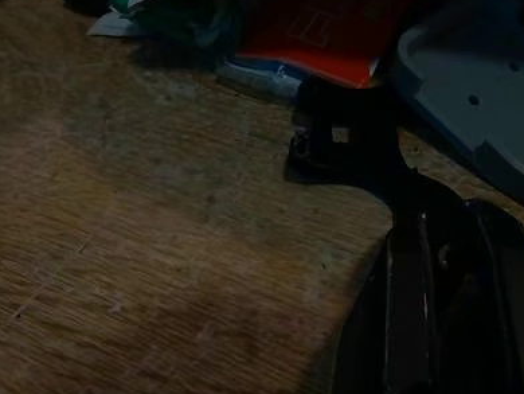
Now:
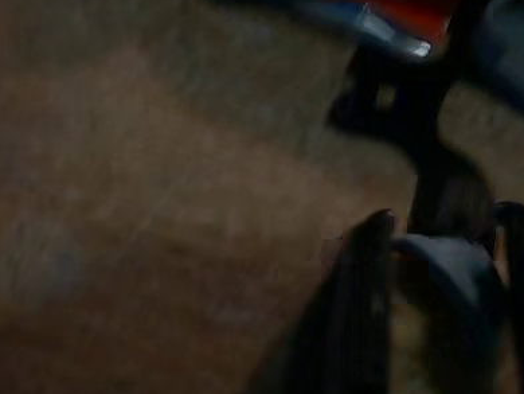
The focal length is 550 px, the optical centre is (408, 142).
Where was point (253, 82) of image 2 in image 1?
[168, 143]
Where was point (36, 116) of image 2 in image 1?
out of view
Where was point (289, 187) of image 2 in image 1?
[188, 252]
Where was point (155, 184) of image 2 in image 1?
[47, 255]
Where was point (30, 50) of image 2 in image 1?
out of view
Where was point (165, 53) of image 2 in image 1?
[84, 117]
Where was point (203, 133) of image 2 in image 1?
[108, 198]
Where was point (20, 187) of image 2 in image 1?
out of view
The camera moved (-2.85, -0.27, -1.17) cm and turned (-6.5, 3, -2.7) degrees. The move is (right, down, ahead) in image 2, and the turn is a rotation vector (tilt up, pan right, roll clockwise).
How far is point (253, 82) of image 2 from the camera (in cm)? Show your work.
Match in image 1: (168, 143)
Lens distortion: small
Corrected for the turn = (168, 143) rotated by (6.5, -3, 2.7) degrees = (133, 67)
Shift in x = 133 - 253 = -120 px
Pixels from centre = 133 - 408 = -275 px
Depth = (focal length × move right - pixels from centre × move ahead) / shift = (550 × (-2.85) - (-275) × (-1.17)) / (-120) = (-1567.5 - 321.75) / (-120) = -1889.25 / (-120) = 15.7 cm
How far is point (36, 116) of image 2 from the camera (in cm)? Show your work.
Match in image 1: out of view, so can't triangulate
Estimated depth ≈ 14.6 cm
